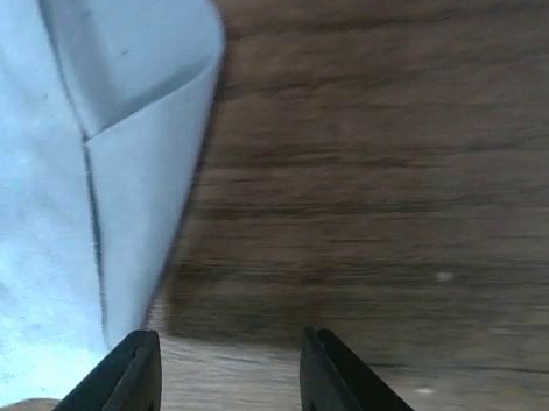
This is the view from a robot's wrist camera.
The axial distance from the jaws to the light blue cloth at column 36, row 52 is twenty millimetres.
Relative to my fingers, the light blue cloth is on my left.
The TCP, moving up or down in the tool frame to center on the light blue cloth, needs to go fifty-nine millimetres up.
